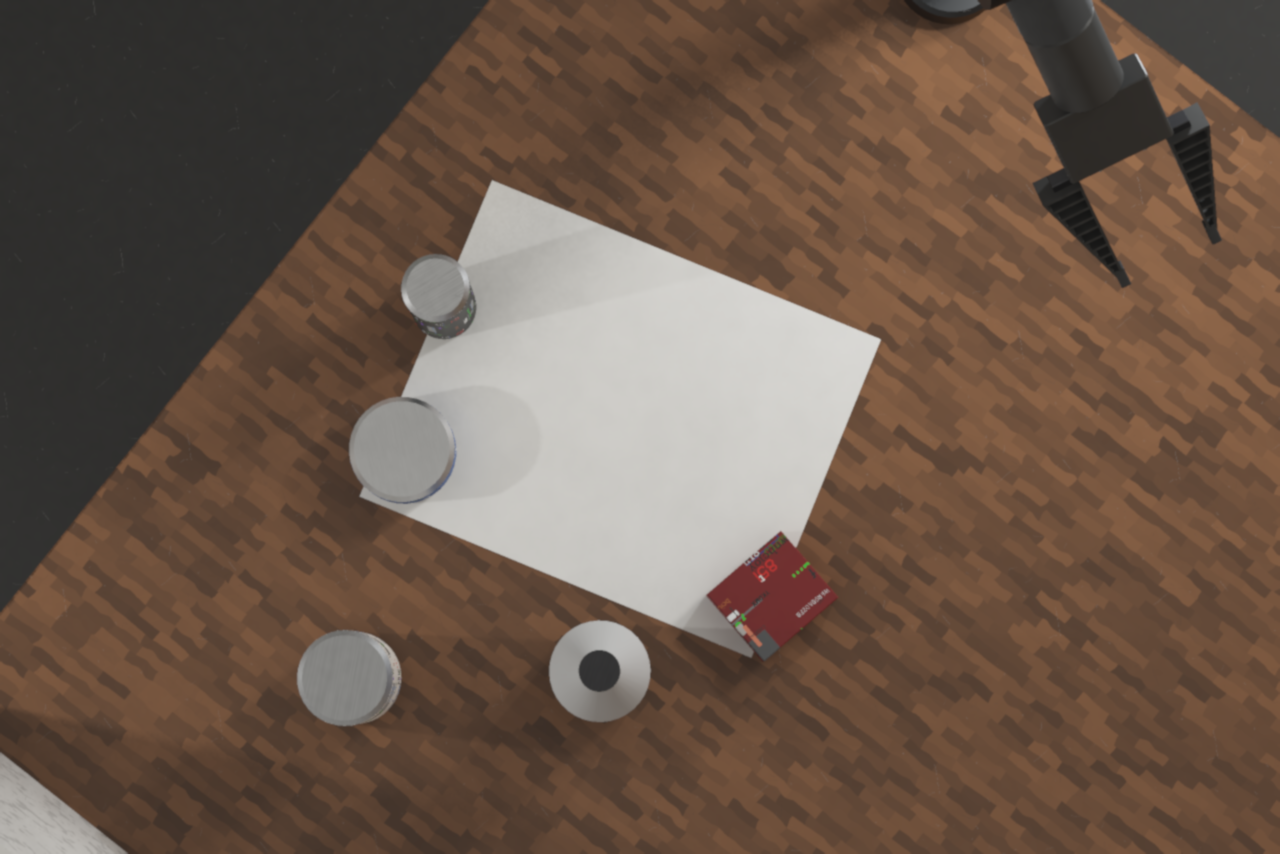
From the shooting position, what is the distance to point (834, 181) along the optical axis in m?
2.582

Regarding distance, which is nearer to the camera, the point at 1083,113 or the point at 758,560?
the point at 1083,113

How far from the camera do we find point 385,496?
2.524 m

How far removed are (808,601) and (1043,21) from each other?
621mm

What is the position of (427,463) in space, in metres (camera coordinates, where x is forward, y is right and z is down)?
(2.524, -0.171, 0.029)

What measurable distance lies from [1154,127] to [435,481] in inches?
26.74

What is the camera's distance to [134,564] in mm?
2551

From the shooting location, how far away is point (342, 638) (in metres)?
2.438

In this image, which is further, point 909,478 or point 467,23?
point 467,23

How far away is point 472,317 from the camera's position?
254.5cm

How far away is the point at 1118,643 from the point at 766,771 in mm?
305

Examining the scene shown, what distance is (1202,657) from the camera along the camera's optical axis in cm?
255.4

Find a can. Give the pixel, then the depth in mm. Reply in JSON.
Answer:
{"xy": [348, 677], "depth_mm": 2436}

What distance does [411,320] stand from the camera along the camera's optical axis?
8.429ft

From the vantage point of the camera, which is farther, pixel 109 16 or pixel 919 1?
pixel 109 16

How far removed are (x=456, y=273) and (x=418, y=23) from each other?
102.8 cm

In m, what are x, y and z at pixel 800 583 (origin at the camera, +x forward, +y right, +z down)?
(2.528, 0.129, 0.126)

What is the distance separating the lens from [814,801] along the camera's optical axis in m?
2.541
